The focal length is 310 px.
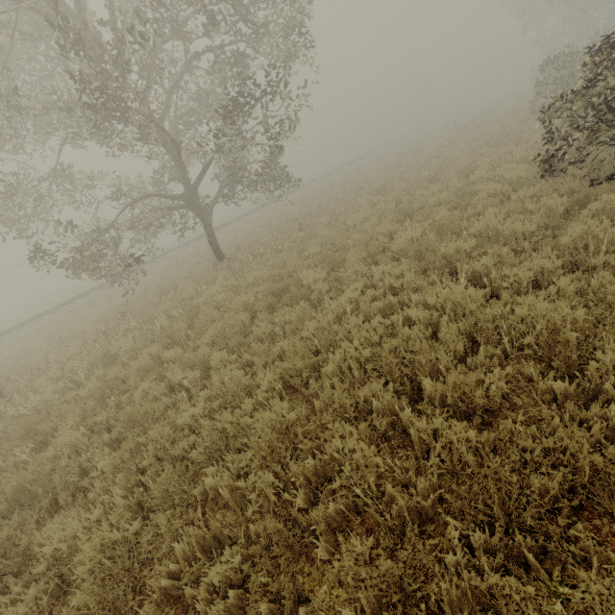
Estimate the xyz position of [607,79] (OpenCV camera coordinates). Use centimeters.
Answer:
(599, -455, 613)

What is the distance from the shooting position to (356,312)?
5812 millimetres

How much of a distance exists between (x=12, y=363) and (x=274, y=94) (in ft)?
47.5

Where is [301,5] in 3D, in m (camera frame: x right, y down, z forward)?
(-0.22, -10.45, 10.63)

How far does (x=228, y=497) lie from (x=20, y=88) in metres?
19.3

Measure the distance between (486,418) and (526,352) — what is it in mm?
943

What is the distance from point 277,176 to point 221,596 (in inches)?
610

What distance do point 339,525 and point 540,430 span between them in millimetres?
2039

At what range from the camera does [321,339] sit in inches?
211

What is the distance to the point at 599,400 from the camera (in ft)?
8.96

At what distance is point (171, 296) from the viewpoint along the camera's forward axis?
41.1ft

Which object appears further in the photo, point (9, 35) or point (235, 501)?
point (9, 35)

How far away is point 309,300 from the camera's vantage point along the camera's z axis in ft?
24.2

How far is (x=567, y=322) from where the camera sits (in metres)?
3.26

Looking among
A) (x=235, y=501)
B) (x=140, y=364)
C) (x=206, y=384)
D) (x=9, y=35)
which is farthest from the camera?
(x=9, y=35)

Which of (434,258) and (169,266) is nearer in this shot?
(434,258)

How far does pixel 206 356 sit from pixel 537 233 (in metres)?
6.93

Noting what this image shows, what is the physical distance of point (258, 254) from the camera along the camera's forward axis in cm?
1329

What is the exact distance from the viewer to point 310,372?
4.94 m

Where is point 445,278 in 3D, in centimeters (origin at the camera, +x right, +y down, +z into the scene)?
(257, -55, 574)

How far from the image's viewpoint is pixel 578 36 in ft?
91.9

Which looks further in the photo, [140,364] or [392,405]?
[140,364]

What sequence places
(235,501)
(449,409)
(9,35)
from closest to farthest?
(449,409)
(235,501)
(9,35)
